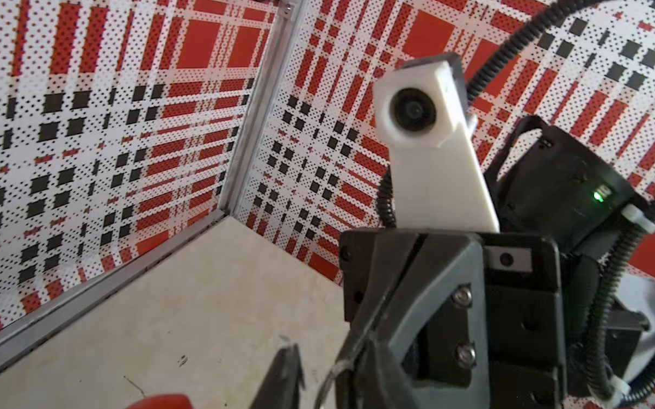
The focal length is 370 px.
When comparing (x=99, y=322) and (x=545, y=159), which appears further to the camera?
(x=99, y=322)

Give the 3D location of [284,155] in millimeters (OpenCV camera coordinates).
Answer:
(-92, -102, 789)

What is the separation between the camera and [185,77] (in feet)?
1.764

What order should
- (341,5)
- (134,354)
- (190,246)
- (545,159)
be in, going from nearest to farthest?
(545,159), (134,354), (341,5), (190,246)

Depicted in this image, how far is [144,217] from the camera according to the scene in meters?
0.652

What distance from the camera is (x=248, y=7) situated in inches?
22.52

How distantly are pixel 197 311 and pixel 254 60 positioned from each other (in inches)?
16.56

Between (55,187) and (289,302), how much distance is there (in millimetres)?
395

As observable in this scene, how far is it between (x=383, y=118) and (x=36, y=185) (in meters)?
0.448

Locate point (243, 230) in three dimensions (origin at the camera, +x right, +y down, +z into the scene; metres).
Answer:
(-0.175, 0.047, 0.785)

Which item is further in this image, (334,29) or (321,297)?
(321,297)

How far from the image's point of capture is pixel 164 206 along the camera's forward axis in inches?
26.89

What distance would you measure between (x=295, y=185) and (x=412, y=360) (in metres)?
0.660

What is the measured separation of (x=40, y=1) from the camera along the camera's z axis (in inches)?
12.33

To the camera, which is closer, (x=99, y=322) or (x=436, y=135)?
(x=436, y=135)

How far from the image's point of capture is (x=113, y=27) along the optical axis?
389 mm

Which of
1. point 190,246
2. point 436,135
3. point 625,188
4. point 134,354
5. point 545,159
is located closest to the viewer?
point 436,135

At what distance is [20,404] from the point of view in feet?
1.387

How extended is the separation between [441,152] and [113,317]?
1.743 ft

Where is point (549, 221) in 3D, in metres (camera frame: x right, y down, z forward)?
(0.128, 0.008, 0.213)

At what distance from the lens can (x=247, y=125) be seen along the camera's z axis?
0.763m

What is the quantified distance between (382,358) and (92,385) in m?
0.499

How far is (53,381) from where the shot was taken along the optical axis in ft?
1.477
